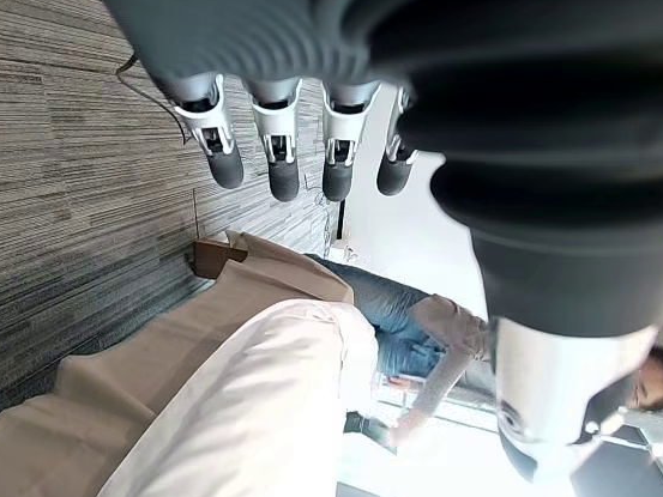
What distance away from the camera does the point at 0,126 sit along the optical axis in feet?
1.914

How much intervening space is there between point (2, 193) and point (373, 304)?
33.01 inches

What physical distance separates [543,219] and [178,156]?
3.374 feet

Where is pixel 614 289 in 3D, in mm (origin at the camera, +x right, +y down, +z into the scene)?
(61, 9, 79)

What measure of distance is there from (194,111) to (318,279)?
76.5cm

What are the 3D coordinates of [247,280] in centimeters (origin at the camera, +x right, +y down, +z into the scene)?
(-18.4, 7.2, 82.1)

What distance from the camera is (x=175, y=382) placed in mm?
519

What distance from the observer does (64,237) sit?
0.707m

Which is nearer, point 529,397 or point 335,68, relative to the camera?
point 335,68

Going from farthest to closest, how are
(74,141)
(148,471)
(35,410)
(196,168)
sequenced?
(196,168)
(74,141)
(35,410)
(148,471)

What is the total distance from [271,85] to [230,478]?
0.415 m

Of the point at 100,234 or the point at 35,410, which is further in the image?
the point at 100,234

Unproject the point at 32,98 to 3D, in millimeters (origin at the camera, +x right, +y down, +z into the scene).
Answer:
(-472, -236, 623)

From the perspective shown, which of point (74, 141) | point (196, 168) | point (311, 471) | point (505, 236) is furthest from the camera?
point (196, 168)

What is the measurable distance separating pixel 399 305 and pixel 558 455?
0.955 meters

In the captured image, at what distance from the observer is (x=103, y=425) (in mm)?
433

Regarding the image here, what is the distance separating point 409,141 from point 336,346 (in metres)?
0.653

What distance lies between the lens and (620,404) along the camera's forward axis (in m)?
0.126

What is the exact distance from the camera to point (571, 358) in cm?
9.7

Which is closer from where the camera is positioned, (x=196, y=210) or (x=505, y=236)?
(x=505, y=236)

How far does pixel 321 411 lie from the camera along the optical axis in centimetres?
58.1

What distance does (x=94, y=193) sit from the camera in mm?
758

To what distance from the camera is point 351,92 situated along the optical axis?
0.418ft
